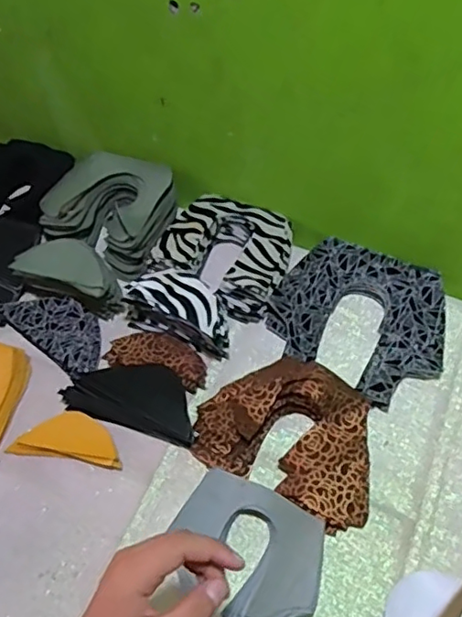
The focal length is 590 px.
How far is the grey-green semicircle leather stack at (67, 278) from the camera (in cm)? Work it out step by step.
Edge pixels: (14, 258), (123, 306)
Real size: about 14.2 cm
Apparent size = sqrt((123 - 14)^2 + (306 - 258)^2) = 119 px
Depth = focal length * real size / apparent size = 590 * 14.2 / 119 = 70.4 cm
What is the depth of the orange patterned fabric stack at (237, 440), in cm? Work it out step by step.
Edge pixels: (190, 450), (369, 451)
Real size: about 18.5 cm
Apparent size = sqrt((369 - 190)^2 + (451 - 450)^2) = 179 px
Depth = focal length * real size / apparent size = 590 * 18.5 / 179 = 61.0 cm
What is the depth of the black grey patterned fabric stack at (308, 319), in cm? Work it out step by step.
Edge pixels: (283, 276), (441, 373)
Real size: about 21.6 cm
Apparent size = sqrt((441 - 283)^2 + (373 - 276)^2) = 185 px
Depth = focal length * real size / apparent size = 590 * 21.6 / 185 = 68.9 cm
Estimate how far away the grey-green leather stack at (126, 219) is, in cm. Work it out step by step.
Edge pixels: (51, 187), (155, 244)
Real size: about 15.7 cm
Apparent size = sqrt((155 - 51)^2 + (244 - 187)^2) = 119 px
Depth = focal length * real size / apparent size = 590 * 15.7 / 119 = 77.8 cm
